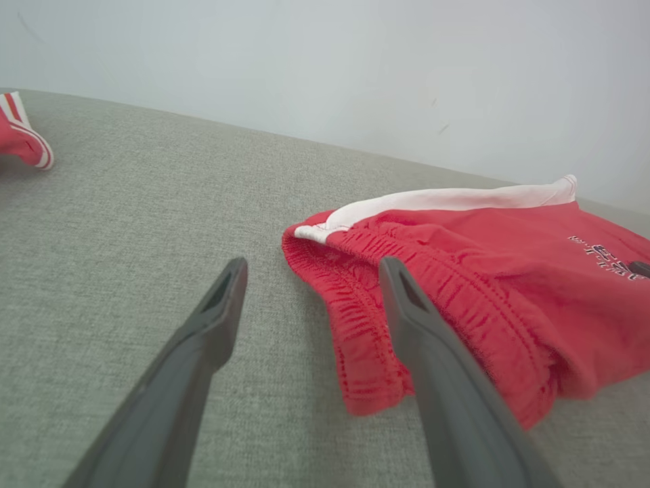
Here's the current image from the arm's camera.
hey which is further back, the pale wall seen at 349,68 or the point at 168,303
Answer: The pale wall seen at 349,68
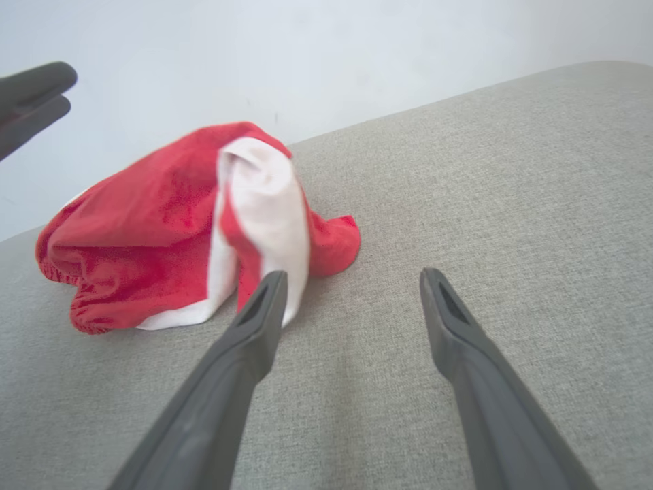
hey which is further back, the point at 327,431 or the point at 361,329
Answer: The point at 361,329
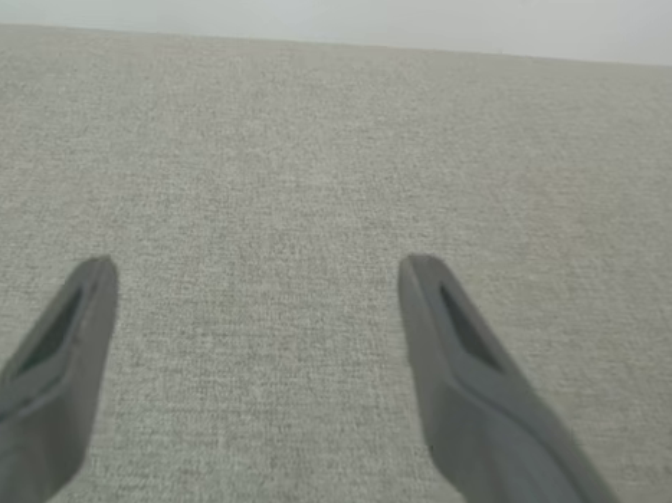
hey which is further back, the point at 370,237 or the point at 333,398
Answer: The point at 370,237
